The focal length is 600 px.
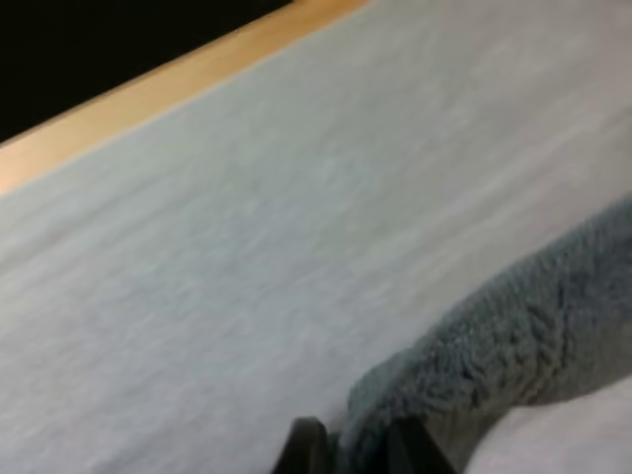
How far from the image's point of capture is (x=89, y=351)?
470 mm

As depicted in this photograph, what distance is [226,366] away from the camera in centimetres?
46.6

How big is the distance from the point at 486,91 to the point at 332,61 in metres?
0.16

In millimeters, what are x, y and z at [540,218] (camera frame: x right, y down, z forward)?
(190, -25, 540)

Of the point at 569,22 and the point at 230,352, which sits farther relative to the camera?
the point at 569,22

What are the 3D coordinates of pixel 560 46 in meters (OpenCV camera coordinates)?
(0.250, -0.215, 0.652)

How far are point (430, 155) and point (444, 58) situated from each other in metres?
0.13

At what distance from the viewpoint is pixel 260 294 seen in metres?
0.49

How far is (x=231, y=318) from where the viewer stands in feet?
1.59

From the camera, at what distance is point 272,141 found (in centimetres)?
57.2

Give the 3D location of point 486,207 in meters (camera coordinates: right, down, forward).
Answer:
(0.143, -0.035, 0.543)

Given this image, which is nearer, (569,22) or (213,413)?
(213,413)

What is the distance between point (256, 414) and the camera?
1.471ft

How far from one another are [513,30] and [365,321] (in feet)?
1.27

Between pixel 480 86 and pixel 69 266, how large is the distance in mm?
428

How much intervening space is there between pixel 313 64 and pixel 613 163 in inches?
12.20

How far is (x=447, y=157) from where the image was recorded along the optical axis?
22.50 inches

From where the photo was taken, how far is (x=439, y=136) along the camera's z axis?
0.58 metres

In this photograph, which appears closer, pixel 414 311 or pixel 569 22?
pixel 414 311

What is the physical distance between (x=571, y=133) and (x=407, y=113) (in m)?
0.16

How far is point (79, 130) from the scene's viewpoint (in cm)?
57.6
